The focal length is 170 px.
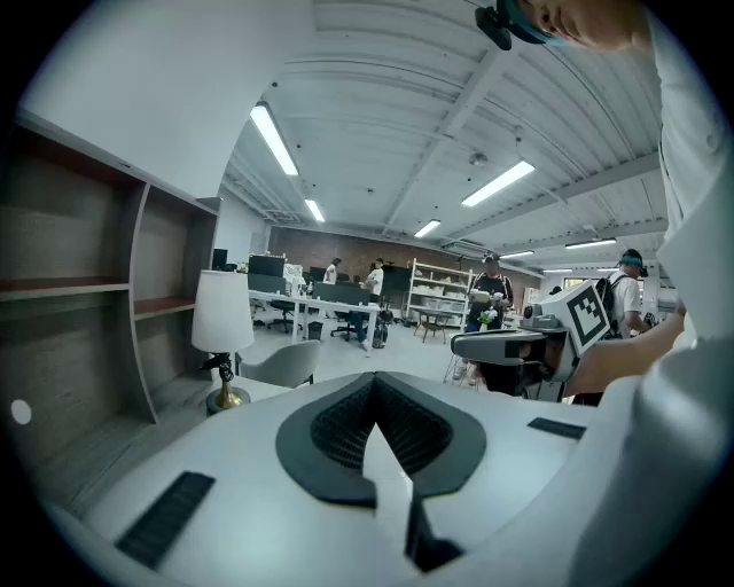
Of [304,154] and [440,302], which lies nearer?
[304,154]

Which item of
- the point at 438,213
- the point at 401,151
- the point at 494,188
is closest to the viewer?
the point at 494,188

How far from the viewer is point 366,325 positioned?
10.318 ft

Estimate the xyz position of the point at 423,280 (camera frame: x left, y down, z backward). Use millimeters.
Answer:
(-1590, -278, -4919)

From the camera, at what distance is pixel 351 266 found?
4.987 metres

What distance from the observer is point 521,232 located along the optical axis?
10.547ft

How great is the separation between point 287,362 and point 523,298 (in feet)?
21.405

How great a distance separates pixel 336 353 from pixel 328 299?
2.810ft

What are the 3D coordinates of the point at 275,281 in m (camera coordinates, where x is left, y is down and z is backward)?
(1.389, -0.125, -2.397)

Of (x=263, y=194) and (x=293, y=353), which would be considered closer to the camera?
(x=293, y=353)

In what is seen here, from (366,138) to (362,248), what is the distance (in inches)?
128.74

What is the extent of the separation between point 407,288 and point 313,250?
9.791ft

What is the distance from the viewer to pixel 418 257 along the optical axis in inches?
197.81

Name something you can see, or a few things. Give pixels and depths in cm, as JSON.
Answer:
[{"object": "table lamp", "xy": [224, 318], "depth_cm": 33.2}]

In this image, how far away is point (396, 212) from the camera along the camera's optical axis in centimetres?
366.9

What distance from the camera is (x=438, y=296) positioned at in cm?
490.1

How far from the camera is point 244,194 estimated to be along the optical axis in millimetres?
3104

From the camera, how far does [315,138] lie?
1.792 m
